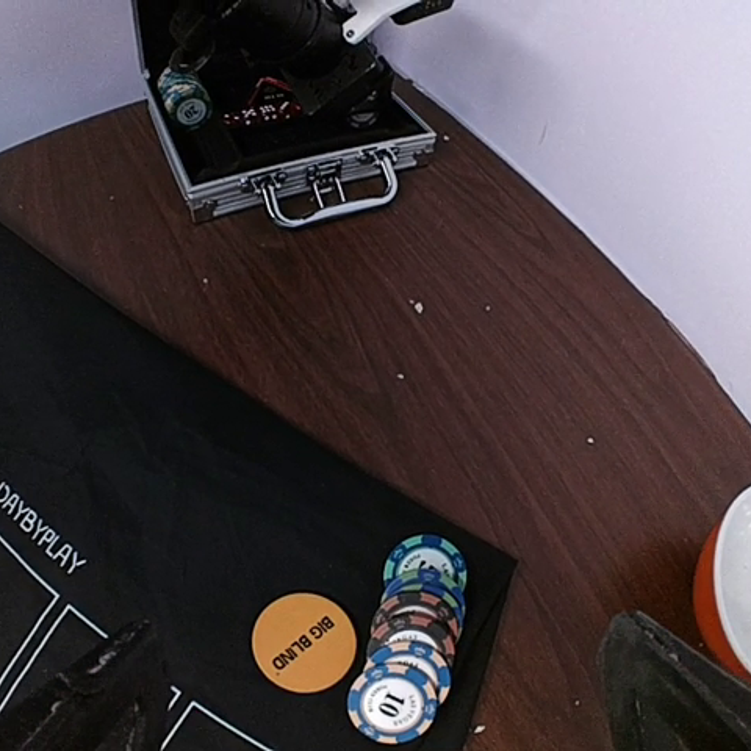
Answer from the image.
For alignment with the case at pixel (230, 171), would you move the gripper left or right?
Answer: The answer is left.
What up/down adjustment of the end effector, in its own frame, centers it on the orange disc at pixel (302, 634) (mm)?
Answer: Shift 115 mm down.
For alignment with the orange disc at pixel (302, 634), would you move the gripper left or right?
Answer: The answer is left.
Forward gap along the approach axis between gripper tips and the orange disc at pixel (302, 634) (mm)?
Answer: 96 mm ahead.
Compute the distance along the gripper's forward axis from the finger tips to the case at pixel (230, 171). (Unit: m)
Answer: 0.317 m along the approach axis.
